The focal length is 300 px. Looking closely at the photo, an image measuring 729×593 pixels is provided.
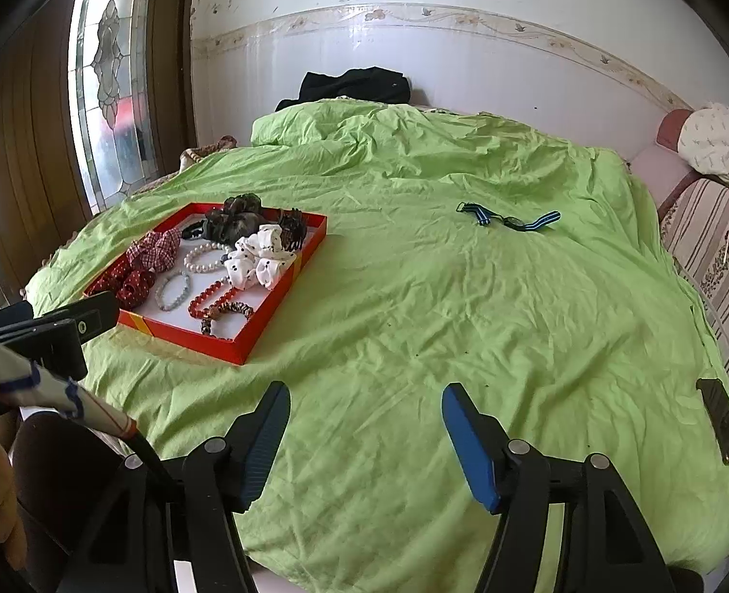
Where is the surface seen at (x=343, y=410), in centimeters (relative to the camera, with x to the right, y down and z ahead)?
(-1.6, 8.6, 21.3)

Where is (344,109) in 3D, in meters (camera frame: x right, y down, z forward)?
(-0.055, -0.504, 0.681)

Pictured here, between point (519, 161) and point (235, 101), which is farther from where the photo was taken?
point (235, 101)

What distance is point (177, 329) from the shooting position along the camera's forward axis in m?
0.23

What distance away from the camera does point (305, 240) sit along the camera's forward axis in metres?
0.40

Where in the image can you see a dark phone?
[722, 420]

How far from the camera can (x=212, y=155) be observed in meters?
0.67

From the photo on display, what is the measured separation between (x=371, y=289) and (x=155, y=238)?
309 mm

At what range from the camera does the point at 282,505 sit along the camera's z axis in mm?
156

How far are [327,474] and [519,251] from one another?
1.408 feet

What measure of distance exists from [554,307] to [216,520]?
0.40m

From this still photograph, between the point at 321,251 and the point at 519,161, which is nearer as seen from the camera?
the point at 321,251

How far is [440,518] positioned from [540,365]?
180 mm

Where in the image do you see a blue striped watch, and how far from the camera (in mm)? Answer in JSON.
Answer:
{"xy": [510, 220], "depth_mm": 522}

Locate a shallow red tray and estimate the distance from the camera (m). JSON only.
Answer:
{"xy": [257, 321], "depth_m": 0.257}

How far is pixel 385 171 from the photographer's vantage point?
0.65m

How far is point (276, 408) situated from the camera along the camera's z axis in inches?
3.81

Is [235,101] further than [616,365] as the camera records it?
Yes

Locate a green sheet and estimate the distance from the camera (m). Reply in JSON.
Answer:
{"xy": [419, 314], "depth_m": 0.307}

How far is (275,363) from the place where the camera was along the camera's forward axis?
0.765ft

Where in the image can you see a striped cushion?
[708, 237]

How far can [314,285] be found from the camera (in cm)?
33.4
